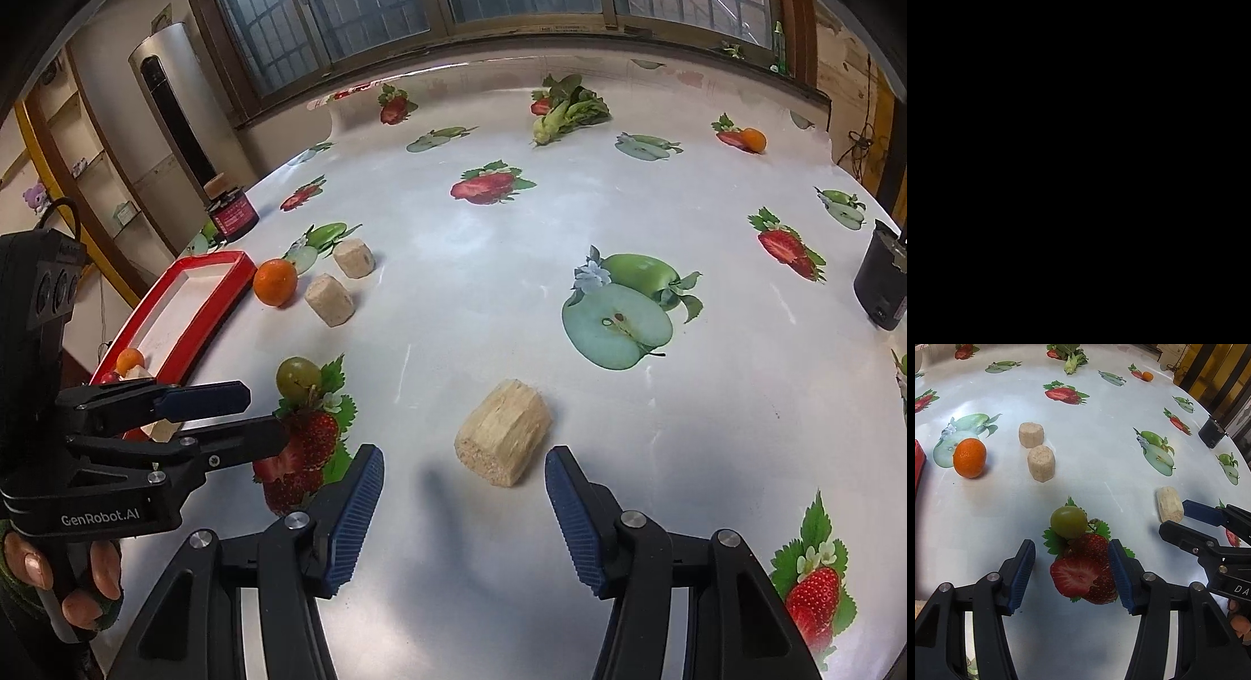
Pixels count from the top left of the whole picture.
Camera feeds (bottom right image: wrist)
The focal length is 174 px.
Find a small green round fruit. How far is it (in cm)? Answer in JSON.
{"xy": [1069, 521], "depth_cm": 12.6}
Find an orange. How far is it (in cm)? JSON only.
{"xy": [969, 458], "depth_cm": 12.5}
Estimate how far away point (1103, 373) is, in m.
0.353
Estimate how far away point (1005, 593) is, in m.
0.068
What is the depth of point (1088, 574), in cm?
13.0
